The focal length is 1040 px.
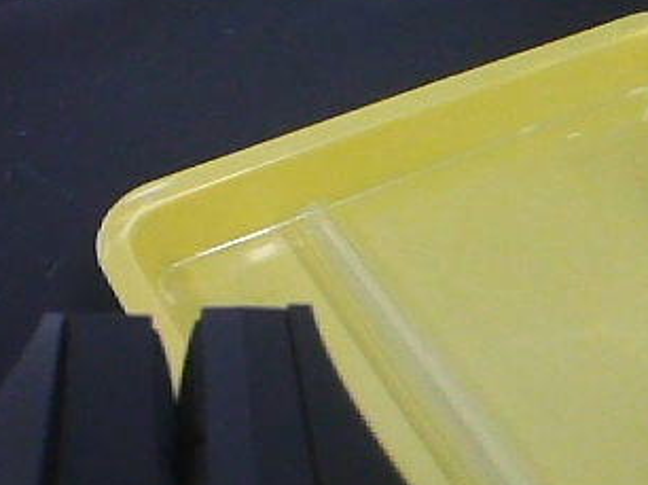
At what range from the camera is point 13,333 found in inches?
16.63

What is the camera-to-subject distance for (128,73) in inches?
21.66

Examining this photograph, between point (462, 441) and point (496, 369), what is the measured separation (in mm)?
36

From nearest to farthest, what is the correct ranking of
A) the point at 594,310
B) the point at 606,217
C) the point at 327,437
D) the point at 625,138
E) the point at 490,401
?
the point at 327,437 → the point at 490,401 → the point at 594,310 → the point at 606,217 → the point at 625,138

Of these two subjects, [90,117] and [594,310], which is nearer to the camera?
[594,310]

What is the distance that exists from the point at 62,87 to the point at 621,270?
28.6cm

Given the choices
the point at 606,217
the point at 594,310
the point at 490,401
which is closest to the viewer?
the point at 490,401

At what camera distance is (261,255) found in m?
0.46

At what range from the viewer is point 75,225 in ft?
1.53

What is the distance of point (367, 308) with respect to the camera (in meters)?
0.44

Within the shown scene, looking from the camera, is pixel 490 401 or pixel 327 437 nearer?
pixel 327 437

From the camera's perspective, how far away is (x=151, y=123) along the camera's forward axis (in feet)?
1.71

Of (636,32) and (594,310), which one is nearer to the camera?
(594,310)

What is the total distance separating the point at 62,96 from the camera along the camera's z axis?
0.54 metres

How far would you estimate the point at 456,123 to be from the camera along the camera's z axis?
1.628ft

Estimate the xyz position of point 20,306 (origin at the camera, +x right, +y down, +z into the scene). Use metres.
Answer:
(-0.127, 0.028, 0.433)

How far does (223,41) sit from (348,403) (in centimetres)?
48.6

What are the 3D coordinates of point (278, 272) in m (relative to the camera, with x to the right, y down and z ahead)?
(-0.019, 0.013, 0.450)

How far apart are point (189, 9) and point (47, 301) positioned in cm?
23.1

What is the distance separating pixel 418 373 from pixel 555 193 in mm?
123

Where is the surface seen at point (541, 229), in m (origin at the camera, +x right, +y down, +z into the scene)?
(0.092, -0.007, 0.473)

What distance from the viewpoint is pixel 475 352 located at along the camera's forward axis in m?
0.42

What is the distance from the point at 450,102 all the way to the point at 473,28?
112 millimetres
